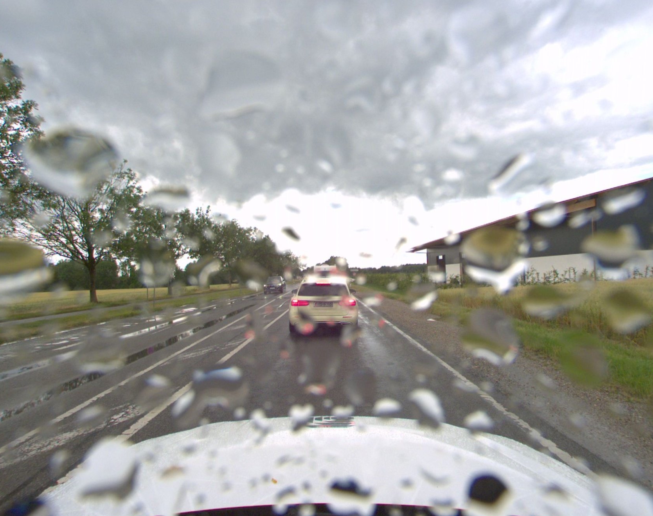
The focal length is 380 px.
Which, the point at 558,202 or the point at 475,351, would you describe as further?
the point at 558,202

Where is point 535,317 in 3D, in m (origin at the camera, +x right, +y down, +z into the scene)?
(7.25, 2.05, 13.29)

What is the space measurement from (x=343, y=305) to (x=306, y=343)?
4.17 ft

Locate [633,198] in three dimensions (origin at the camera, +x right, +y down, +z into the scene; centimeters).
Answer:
(2653, -503, 3374)

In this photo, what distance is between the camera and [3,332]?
45.4 ft

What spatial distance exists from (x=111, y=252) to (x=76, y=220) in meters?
3.31

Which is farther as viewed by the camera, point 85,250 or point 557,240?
point 557,240

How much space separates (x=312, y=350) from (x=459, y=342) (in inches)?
140

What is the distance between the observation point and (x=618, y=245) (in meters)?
33.6

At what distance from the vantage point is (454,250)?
71586mm

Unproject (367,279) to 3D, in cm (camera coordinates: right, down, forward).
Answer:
(714, 379, 6774)

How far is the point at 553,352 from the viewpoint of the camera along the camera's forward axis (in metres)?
7.11

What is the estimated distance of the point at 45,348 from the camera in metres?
9.62

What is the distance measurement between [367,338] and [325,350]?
1.75 metres

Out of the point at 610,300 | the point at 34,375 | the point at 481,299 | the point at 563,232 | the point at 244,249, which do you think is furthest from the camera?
the point at 244,249

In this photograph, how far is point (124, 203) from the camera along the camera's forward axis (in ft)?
81.9

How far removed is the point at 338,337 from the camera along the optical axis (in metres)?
9.26

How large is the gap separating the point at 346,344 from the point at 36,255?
84.3 feet

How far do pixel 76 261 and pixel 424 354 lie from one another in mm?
29948

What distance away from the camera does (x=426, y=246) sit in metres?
75.6

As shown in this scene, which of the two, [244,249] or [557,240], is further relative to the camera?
[244,249]

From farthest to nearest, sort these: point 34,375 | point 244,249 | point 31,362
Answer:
point 244,249 > point 31,362 > point 34,375

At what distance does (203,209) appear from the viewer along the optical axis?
56457 millimetres
